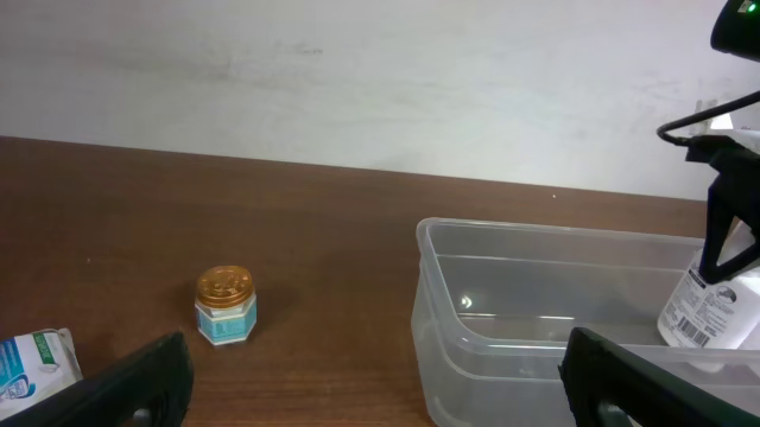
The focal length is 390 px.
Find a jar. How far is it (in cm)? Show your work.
Location: (226, 294)
Endpoints: (225, 266), (225, 343)
Apparent size = 343 - 266 = 77 px
Real size ≈ 5.8 cm
Depth = focal length * real size / apparent size = 390 * 5.8 / 77 = 29.4 cm
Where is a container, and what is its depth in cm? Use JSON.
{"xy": [520, 282], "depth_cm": 35.0}
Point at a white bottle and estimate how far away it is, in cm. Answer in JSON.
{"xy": [708, 319], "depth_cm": 33.0}
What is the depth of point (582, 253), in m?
0.339
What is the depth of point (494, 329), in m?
0.351
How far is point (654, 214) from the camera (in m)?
0.645
